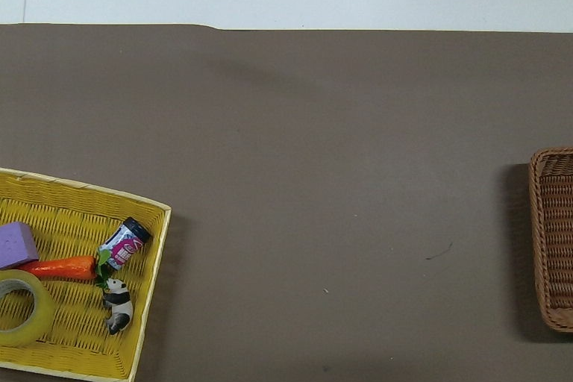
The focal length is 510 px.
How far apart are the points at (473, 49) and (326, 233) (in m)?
0.434
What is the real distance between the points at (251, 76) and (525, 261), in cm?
57.6
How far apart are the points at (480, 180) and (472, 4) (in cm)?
33.5
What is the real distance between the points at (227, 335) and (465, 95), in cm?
60.2
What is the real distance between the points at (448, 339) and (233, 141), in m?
0.496
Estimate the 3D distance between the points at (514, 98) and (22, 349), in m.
0.945
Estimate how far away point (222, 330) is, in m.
0.856
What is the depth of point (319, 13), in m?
0.938
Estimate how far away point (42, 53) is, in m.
0.924
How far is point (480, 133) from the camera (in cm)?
90.6
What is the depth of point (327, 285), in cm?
86.6
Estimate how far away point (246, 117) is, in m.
0.909
